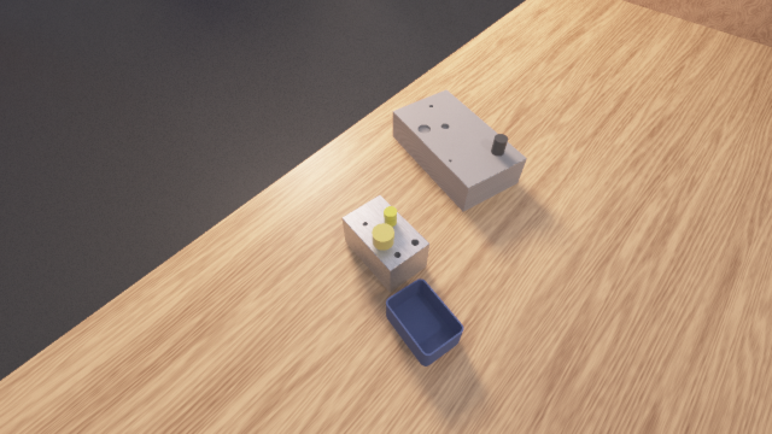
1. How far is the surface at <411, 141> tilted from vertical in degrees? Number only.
1
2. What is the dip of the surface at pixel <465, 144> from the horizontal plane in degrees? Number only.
0
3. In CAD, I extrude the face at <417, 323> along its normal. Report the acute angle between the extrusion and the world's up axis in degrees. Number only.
0
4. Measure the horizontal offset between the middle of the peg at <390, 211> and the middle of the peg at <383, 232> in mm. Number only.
29
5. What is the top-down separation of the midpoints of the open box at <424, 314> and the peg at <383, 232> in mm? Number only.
93
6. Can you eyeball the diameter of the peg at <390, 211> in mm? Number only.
15
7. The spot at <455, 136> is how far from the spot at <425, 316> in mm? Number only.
258
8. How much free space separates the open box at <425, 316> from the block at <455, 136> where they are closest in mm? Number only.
138
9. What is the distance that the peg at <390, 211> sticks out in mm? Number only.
21
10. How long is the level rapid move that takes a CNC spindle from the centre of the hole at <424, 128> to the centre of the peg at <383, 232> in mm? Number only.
204
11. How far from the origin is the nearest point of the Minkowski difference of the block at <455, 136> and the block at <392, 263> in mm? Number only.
96
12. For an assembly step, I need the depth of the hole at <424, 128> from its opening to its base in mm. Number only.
5
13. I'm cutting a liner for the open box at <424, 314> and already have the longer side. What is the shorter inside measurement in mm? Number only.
49
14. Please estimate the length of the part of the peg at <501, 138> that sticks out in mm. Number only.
25
